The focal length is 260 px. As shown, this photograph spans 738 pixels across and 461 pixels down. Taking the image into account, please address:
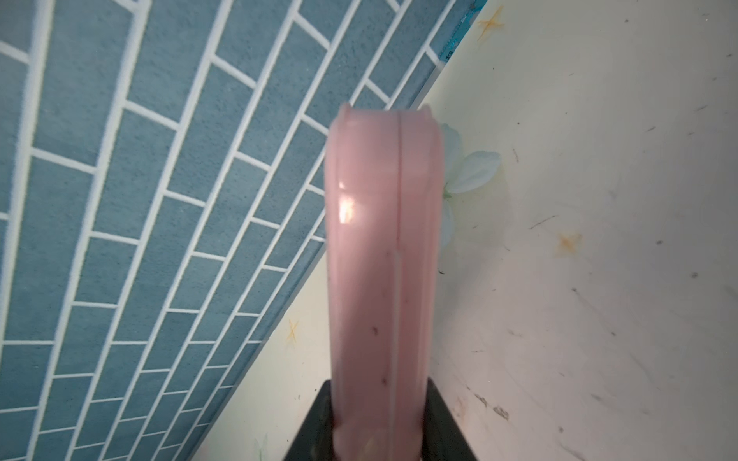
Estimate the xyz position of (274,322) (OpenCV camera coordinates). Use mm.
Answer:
(-154, 140, 424)

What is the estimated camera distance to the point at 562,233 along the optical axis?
0.518 ft

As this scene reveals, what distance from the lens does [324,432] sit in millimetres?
71

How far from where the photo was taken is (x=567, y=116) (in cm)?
17.3

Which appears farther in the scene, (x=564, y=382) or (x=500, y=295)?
(x=500, y=295)

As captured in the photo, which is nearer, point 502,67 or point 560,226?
point 560,226

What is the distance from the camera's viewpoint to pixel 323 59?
0.24 meters

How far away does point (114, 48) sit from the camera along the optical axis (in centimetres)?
19.1

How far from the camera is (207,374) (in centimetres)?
43.1

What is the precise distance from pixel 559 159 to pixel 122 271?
0.42 meters

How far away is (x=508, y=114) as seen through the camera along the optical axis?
20.4 cm

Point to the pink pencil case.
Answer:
[382,260]

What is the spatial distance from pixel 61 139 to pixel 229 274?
0.631 ft

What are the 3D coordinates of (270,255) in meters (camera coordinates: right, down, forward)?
(-0.135, 0.032, 0.359)

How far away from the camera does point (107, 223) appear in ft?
0.84

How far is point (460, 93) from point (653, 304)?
19.8 cm

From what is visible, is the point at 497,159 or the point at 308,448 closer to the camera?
the point at 308,448

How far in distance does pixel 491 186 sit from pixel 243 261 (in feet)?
1.00
